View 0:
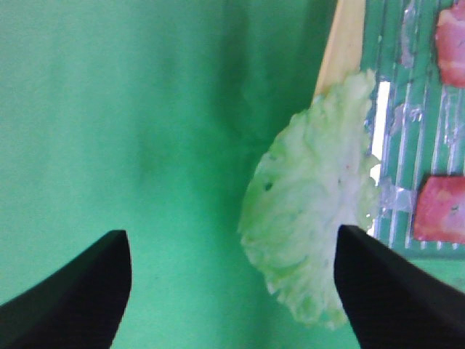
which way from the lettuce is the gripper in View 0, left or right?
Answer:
left
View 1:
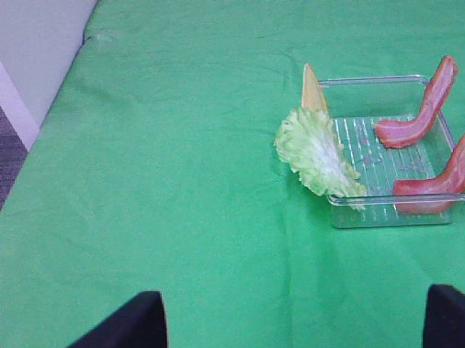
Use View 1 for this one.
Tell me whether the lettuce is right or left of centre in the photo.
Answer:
right
